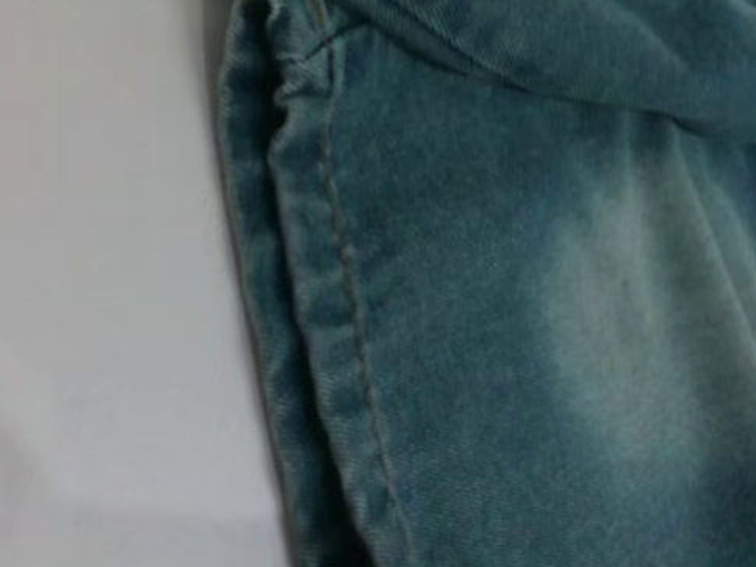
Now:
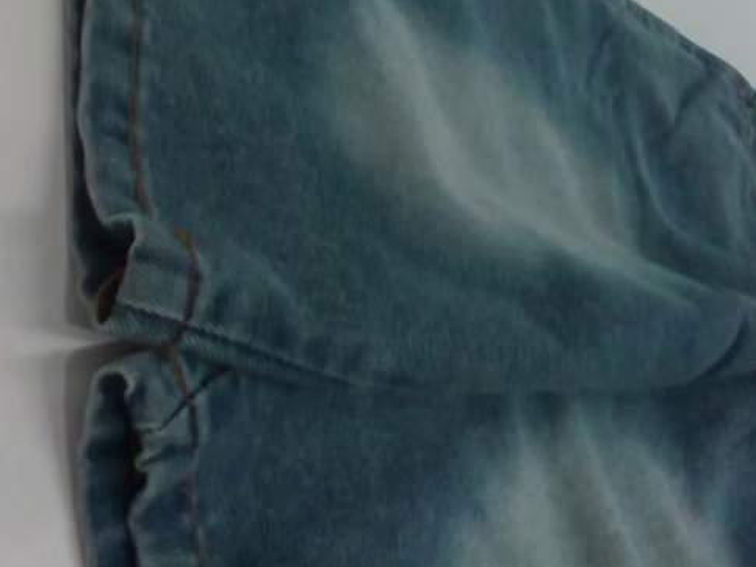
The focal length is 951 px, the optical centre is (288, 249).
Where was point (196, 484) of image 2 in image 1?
[329, 138]
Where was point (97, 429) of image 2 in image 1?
[239, 56]
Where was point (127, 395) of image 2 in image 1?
[270, 21]
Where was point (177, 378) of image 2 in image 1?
[317, 16]
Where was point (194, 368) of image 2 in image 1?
[331, 13]
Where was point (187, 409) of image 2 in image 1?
[326, 50]
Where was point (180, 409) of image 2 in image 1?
[320, 48]
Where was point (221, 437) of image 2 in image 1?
[354, 91]
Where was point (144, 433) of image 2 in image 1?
[287, 63]
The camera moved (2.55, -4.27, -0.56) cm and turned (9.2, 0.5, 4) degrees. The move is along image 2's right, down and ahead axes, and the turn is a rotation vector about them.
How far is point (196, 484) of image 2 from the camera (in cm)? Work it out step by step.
In image 1: (329, 138)
Lens distortion: small
Without the rotation = (329, 138) rotated by (-9.2, -0.5, -4) degrees = (318, 289)
Parallax in y = 289 - 484 = -195 px
Pixels from centre = 289 - 249 = 40 px
Depth = (focal length · move down - pixels from centre · move ahead) / parallax = (951 · (-4.27) - 40 · (-0.56)) / (-195) = (-4060.77 - (-22.4)) / (-195) = -4038.37 / (-195) = 20.7 cm
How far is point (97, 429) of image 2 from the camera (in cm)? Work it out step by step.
In image 1: (239, 56)
Lens distortion: small
Without the rotation = (239, 56) rotated by (-9.2, -0.5, -4) degrees = (224, 215)
Parallax in y = 215 - 429 = -214 px
Pixels from centre = 215 - 249 = -34 px
Depth = (focal length · move down - pixels from centre · move ahead) / parallax = (951 · (-4.27) - (-34) · (-0.56)) / (-214) = (-4060.77 - 19.04) / (-214) = -4079.81 / (-214) = 19.1 cm
